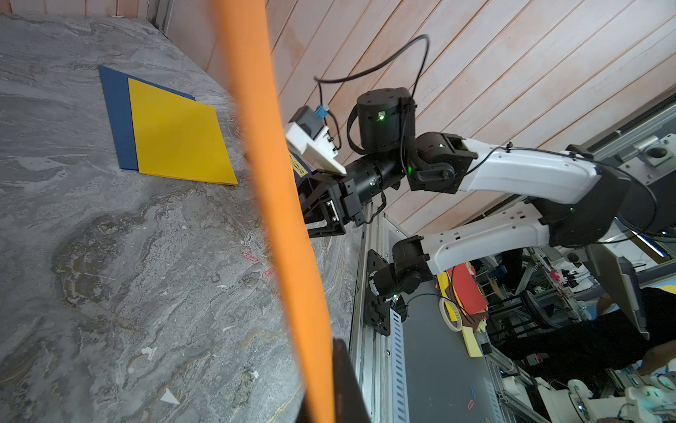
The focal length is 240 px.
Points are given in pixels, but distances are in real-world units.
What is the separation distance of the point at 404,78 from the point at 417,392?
64.9 centimetres

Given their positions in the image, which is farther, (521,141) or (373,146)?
(521,141)

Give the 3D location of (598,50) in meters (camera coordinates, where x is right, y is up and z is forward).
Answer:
(0.565, 0.330, 0.502)

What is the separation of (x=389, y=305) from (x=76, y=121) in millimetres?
614

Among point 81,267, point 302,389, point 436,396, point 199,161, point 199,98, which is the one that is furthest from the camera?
point 199,98

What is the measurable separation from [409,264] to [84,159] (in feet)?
1.728

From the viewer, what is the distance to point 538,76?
54.1 centimetres

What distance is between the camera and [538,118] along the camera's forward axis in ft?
1.904

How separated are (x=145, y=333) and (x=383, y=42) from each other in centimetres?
66.4

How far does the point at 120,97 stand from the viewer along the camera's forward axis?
39.2cm

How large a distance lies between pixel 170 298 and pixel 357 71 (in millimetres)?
588

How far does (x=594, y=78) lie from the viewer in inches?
20.71

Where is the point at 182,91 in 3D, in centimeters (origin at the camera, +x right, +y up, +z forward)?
(-31.3, 24.4, 49.5)

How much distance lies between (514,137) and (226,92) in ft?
2.439

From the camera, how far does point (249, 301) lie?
1.139 feet

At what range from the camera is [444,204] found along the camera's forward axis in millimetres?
750

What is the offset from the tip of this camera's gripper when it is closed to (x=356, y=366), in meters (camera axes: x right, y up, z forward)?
(0.042, -0.188, 0.307)

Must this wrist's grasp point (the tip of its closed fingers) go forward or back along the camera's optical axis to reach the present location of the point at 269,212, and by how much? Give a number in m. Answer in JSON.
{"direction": "back", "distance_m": 0.018}

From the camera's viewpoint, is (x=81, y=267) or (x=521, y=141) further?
(x=521, y=141)

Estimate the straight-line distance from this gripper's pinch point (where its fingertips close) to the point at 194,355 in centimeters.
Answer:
25.7

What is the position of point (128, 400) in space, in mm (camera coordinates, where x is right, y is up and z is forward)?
(-191, -163, 222)

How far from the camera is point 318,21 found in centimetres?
55.2

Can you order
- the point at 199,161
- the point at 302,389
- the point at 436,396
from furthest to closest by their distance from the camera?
the point at 436,396, the point at 199,161, the point at 302,389

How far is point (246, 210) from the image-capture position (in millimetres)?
434

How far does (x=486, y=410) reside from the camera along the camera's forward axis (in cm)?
56.3

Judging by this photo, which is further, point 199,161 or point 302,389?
point 199,161

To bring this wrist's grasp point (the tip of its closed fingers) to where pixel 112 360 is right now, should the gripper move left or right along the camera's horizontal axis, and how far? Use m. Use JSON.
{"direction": "left", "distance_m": 0.214}
